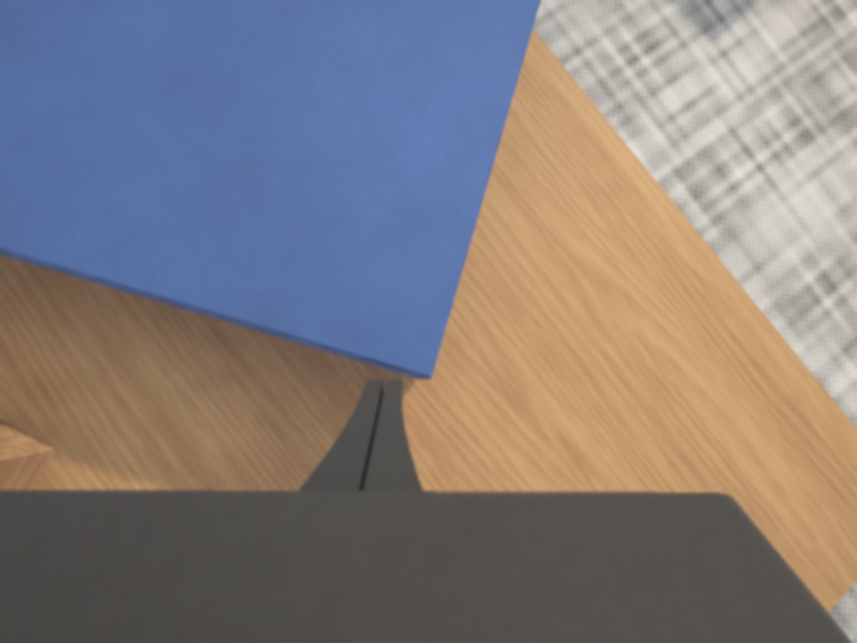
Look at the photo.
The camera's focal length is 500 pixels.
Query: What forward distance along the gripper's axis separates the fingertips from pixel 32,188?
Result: approx. 0.4 inches
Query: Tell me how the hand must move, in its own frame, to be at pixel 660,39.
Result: 3.7 inches right / 3.6 inches up / 3.9 inches forward
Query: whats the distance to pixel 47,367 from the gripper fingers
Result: approx. 4.1 inches
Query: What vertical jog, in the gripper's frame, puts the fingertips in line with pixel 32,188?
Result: 1.9 inches up
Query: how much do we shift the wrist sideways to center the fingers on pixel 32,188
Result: 3.2 inches left
